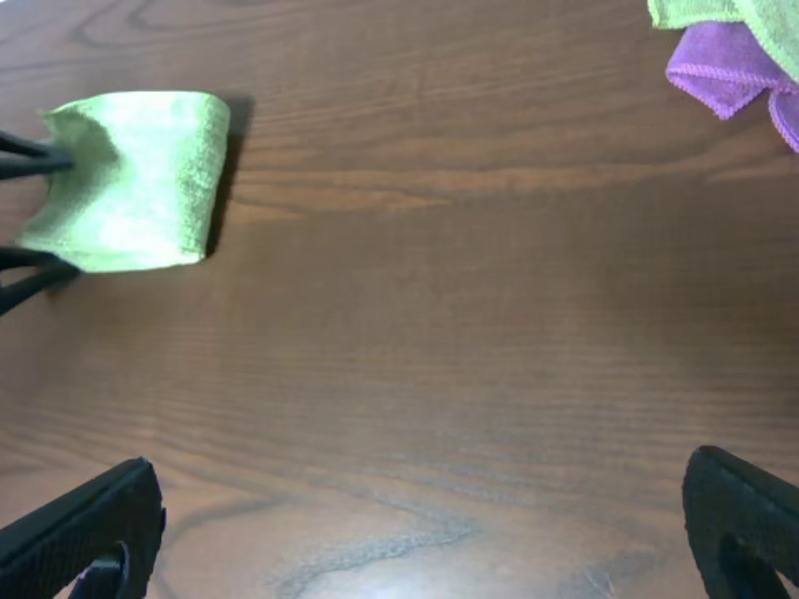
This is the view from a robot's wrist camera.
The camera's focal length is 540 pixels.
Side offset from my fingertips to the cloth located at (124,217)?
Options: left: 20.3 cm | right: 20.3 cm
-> left: 20.3 cm
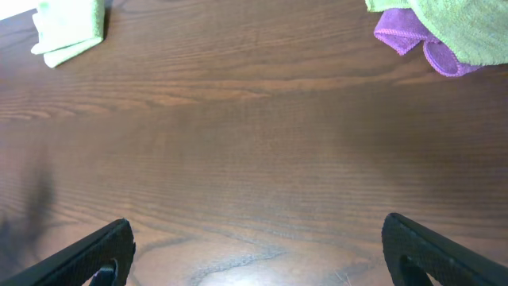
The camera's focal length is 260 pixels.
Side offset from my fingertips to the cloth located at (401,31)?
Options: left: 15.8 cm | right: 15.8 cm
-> right: 15.8 cm
